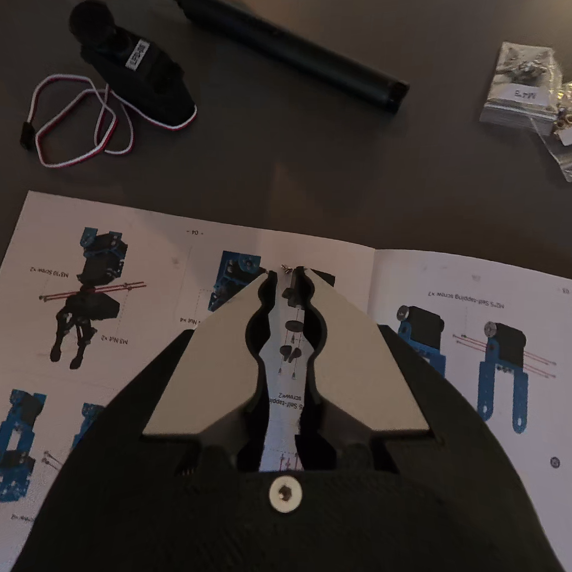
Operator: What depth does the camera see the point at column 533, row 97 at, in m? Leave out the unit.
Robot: 0.174
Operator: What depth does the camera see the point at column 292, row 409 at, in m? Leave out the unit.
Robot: 0.143
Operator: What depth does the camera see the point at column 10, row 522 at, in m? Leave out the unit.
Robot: 0.136
